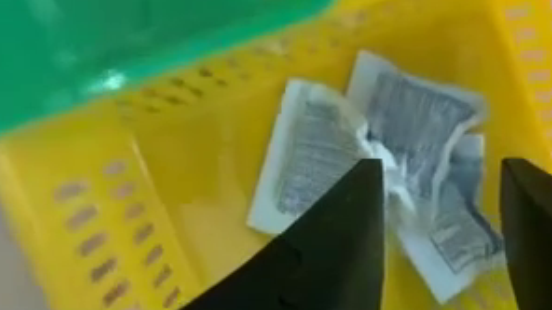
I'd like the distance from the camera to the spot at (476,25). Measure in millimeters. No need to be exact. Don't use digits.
One hundred ninety-two millimetres
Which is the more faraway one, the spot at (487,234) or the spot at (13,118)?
The spot at (487,234)
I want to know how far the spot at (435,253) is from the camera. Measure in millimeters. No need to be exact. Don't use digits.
One hundred ninety-nine millimetres
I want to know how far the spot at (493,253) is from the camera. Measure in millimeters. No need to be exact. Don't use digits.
One hundred ninety-nine millimetres
